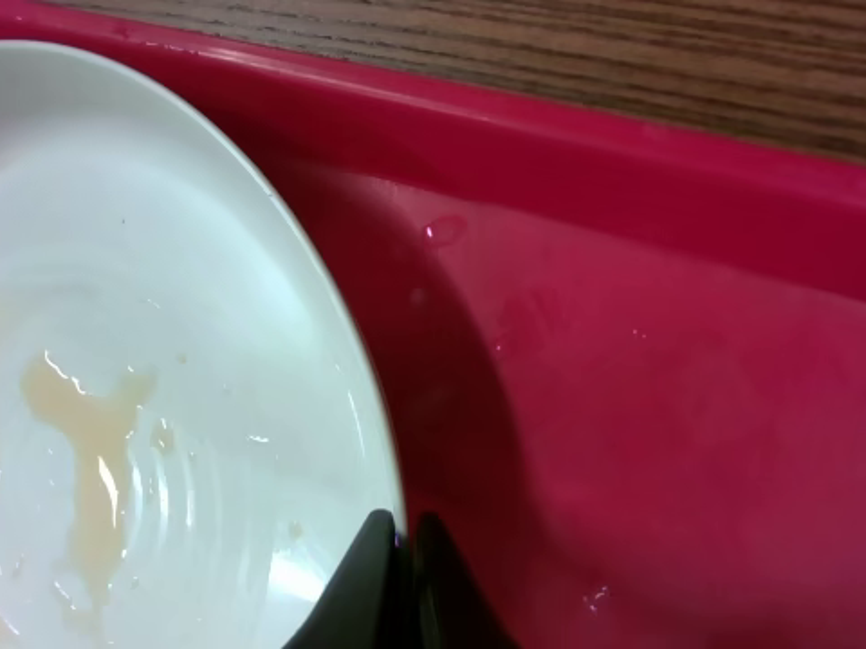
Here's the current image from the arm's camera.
Q1. If we cropped this photo down to only its right half, would the part of the red tray at (700, 359) still be in it?
[A] no
[B] yes
A1. B

Q2. If a spotlight crossed the photo starting at the right edge, would it light the red tray at (700, 359) after or before lighting the centre?
[A] before
[B] after
A2. A

Q3. In which direction, right or left, would the white plate at (101, 325) travel across the frame if it were taken away from the middle?
[A] right
[B] left
A3. B

